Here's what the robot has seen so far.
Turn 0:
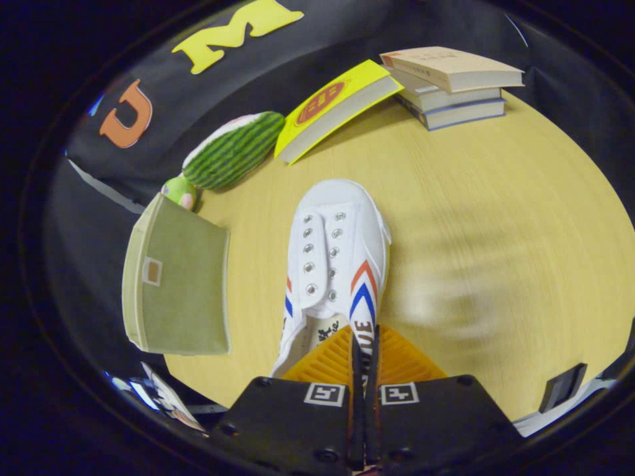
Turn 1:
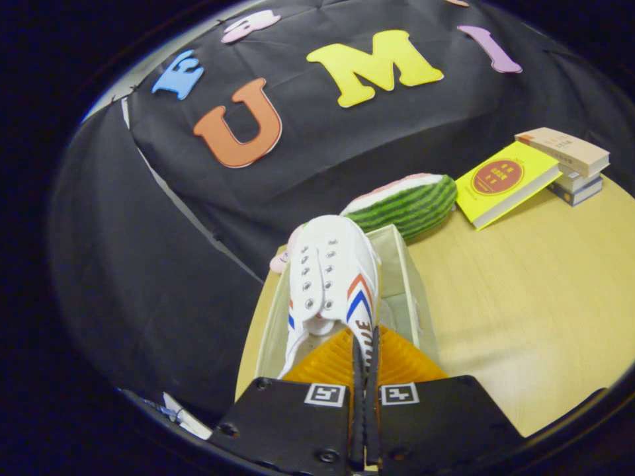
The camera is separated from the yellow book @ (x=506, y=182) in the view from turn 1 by 307 mm.
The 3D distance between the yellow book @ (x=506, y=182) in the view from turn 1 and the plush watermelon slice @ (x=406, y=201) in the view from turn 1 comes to 245 mm.
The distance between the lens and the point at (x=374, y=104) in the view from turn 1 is 499 mm.
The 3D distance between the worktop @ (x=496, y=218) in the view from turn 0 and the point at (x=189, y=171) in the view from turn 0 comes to 578 mm.
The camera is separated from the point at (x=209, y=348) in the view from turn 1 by 682 mm.
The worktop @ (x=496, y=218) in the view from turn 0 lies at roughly 170 mm from the camera.
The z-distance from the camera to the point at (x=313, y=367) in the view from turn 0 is 84 mm.
